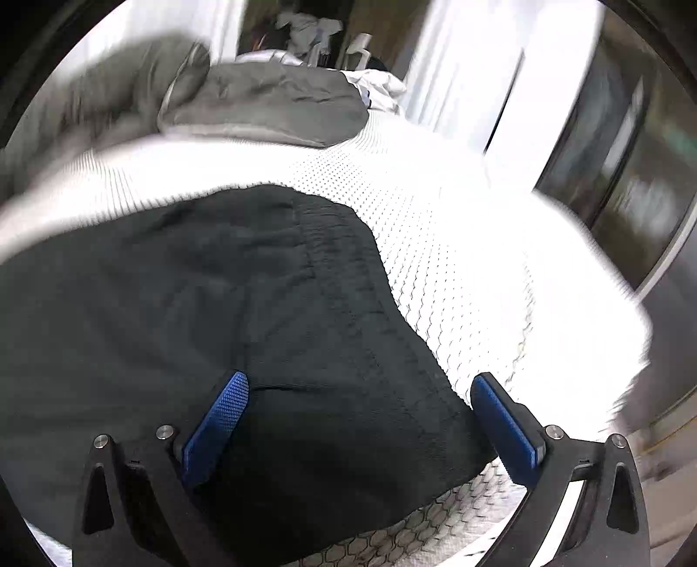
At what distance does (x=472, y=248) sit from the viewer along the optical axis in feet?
0.883

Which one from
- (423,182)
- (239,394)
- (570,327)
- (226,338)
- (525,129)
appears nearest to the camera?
(239,394)

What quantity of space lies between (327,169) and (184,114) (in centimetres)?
46.1

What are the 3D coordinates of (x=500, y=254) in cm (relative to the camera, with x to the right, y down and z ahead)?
(16.2, -5.2, 27.2)

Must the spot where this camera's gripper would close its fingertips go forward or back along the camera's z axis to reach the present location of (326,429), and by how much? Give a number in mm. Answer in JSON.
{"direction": "back", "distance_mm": 25}

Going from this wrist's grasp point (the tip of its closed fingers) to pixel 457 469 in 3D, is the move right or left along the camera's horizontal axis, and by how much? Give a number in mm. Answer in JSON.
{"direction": "right", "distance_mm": 42}

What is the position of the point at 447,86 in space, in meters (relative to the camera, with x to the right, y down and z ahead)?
(0.570, -1.362, 1.241)

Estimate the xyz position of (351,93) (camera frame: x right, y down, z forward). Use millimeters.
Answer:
(-22, -689, 700)

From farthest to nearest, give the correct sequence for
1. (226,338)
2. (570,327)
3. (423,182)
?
1. (423,182)
2. (570,327)
3. (226,338)

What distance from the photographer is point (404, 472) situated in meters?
0.095

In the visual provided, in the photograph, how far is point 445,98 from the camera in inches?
51.30

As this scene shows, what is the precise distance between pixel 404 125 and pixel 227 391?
88.3cm

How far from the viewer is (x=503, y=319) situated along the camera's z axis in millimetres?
205

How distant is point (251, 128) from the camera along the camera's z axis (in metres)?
0.411

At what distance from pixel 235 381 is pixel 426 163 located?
1.615ft

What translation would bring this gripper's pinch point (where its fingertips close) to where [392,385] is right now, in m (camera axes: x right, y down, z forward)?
(0.015, 0.004, -0.007)

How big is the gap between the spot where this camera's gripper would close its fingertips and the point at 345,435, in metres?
0.034

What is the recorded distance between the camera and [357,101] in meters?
0.682

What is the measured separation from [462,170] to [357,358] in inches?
19.04

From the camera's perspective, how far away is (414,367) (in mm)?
129

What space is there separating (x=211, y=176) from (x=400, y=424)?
0.357 m

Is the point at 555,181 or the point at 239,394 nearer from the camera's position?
the point at 239,394

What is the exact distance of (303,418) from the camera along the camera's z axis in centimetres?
10.7

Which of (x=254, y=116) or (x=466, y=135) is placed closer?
(x=254, y=116)

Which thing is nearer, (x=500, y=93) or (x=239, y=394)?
(x=239, y=394)

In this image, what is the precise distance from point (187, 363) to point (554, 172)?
174.3 cm

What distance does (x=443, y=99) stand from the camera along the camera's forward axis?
131.3 centimetres
